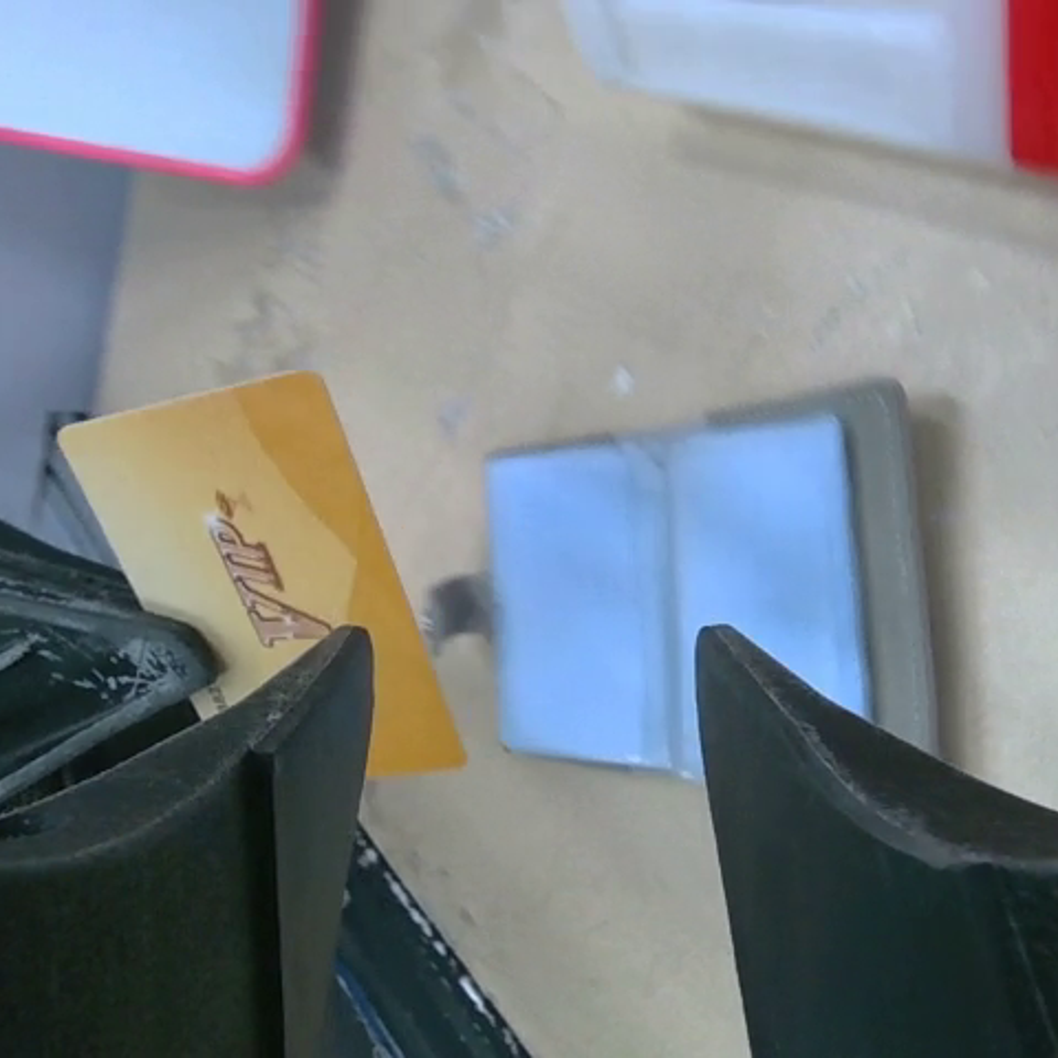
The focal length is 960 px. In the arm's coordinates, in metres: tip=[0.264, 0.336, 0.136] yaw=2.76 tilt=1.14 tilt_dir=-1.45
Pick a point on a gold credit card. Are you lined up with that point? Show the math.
Gold credit card: pixel (217, 472)
Going straight down, the gripper lands at: (859, 618)
Gap right in the image ≈ -0.050 m
Gap up in the image ≈ 0.028 m
Image right, in the arm's axes = (cos(yaw), sin(yaw)) = (cos(2.76), sin(2.76)) = (-0.928, 0.372)
Image up, in the arm's axes = (-sin(yaw), cos(yaw)) = (-0.372, -0.928)
Move = gap right × image right + gap up × image up = -0.050 × (-0.928, 0.372) + 0.028 × (-0.372, -0.928) = (0.036, -0.045) m
Goal = tip + move = (0.264, 0.336) + (0.036, -0.045) = (0.300, 0.291) m
Length of the move = √(0.036² + (-0.045)²) = 0.058 m
Lined up (within 0.02 m)? 0.058 ≥ 0.02, so no
